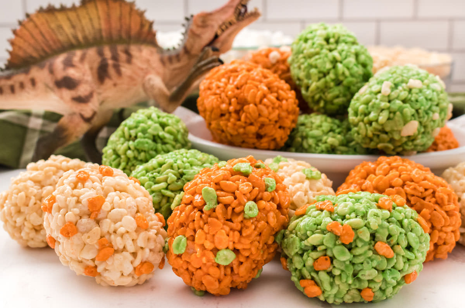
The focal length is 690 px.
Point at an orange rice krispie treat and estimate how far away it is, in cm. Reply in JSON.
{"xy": [226, 226], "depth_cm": 29.8}
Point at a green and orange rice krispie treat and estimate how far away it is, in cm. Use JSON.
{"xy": [354, 248], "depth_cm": 29.4}
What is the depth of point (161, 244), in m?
0.317
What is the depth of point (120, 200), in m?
0.312
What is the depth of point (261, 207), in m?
0.305
